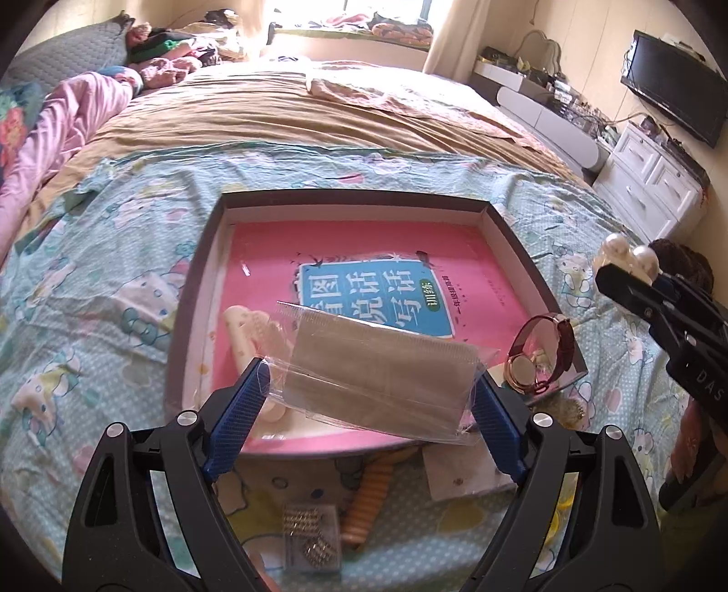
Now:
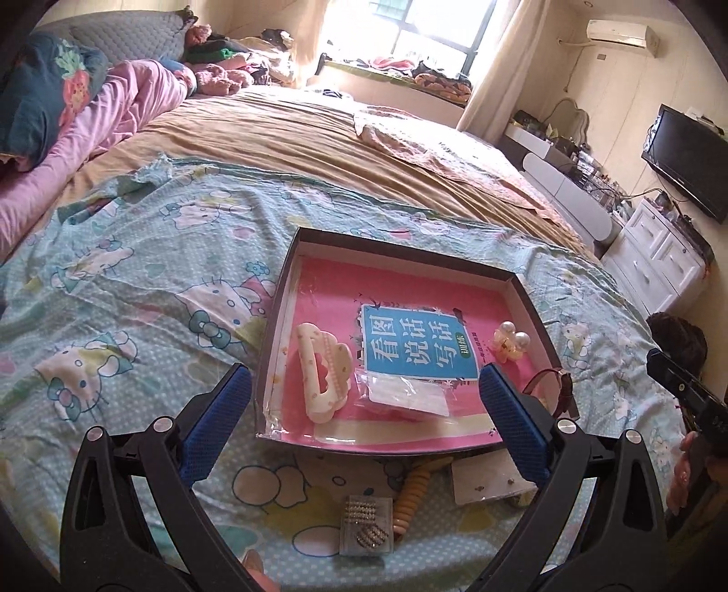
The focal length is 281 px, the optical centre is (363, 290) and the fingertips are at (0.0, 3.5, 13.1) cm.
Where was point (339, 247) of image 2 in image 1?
[274, 206]
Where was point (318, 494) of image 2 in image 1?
[259, 498]
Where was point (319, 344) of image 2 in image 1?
[249, 327]
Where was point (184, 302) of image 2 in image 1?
[115, 303]
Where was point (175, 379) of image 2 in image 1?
[112, 386]
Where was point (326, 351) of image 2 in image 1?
[257, 333]
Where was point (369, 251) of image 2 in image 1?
[310, 203]
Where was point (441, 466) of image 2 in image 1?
[409, 455]
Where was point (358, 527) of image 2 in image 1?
[302, 539]
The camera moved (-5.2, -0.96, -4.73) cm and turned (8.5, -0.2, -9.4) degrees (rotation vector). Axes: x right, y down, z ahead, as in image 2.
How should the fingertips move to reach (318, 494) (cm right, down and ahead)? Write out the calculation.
Match in image 1: (259, 498)
Lens distortion: too large to triangulate
Depth by eye ≈ 15.3 cm
Right of the camera ≈ -3.1 cm
Down from the camera ≈ 13.9 cm
Offset = (right, down, depth) − fingertips = (-3.1, 13.9, 15.3) − (0.0, 3.5, 13.1) = (-3.1, 10.4, 2.2) cm
Between the fingers? no
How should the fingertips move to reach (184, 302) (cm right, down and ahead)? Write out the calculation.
Match in image 1: (115, 303)
Lens distortion: too large to triangulate
Depth by eye ≈ 22.1 cm
Right of the camera ≈ -16.5 cm
Down from the camera ≈ 1.1 cm
Offset = (right, down, depth) − fingertips = (-16.5, 1.1, 22.1) − (0.0, 3.5, 13.1) = (-16.5, -2.4, 9.0) cm
Between the fingers? no
